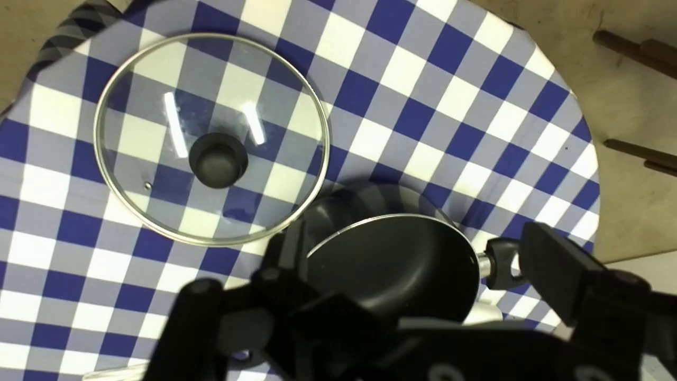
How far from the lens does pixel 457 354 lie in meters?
0.086

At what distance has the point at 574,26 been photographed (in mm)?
1277

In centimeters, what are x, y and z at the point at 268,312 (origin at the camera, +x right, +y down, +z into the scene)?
(-2.0, 3.4, 10.8)

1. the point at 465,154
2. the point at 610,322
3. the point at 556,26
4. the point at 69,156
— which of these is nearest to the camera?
the point at 610,322

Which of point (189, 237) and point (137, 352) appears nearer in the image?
point (189, 237)

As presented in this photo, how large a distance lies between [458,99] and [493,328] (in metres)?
0.411

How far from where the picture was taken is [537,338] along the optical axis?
0.307 feet

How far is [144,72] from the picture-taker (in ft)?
1.263

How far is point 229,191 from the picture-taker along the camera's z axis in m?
0.458

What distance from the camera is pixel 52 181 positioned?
0.416 meters

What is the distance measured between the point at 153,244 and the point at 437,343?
46.1cm

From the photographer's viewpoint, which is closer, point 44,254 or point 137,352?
point 44,254

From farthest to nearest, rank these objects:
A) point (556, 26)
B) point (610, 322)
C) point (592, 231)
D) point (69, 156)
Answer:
point (556, 26) → point (592, 231) → point (69, 156) → point (610, 322)

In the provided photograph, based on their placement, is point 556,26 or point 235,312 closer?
point 235,312

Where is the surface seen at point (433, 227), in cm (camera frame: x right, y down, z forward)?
(12.3, 4.7, 50.8)

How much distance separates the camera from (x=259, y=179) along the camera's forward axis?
459 millimetres

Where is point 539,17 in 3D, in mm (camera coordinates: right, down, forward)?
(637, -555, 1239)

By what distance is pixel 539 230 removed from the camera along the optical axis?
147mm

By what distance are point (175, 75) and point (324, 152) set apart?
0.575 ft

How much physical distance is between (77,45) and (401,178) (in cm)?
37.6

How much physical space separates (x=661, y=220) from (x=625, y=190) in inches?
12.74

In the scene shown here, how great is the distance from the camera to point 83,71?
1.234 ft

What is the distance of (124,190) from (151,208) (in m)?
0.034
